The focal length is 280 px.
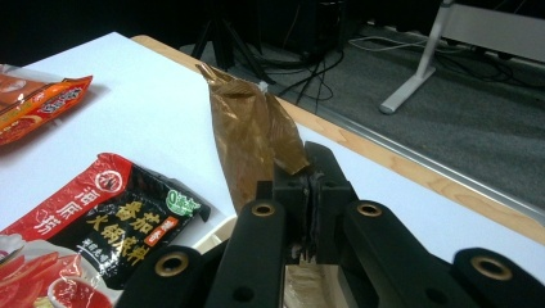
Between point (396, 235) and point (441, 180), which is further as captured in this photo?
point (441, 180)

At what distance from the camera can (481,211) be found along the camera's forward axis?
28.6cm

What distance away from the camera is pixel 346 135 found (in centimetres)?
38.7

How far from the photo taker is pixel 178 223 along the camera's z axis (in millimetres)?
259

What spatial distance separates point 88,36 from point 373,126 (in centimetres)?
130.6

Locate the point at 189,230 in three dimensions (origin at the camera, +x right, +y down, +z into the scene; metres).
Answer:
(-0.082, 0.077, 0.278)

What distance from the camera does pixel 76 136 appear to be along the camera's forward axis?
0.39m

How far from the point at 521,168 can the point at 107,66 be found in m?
1.43

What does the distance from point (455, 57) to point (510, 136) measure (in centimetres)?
67.8

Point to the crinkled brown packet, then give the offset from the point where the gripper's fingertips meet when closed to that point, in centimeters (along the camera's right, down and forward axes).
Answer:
(248, 137), offset (-1.8, -1.3, 0.4)

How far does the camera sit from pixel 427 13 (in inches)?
67.93

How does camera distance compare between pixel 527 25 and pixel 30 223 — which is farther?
pixel 527 25

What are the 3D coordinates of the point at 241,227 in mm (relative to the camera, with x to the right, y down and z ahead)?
(-7, 17, 66)

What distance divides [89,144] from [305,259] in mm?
386

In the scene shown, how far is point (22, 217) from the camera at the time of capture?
0.26 m

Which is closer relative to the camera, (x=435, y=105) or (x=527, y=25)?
(x=527, y=25)

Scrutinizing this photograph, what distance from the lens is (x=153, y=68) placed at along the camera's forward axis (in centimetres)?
50.4

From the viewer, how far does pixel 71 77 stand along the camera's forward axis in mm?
496
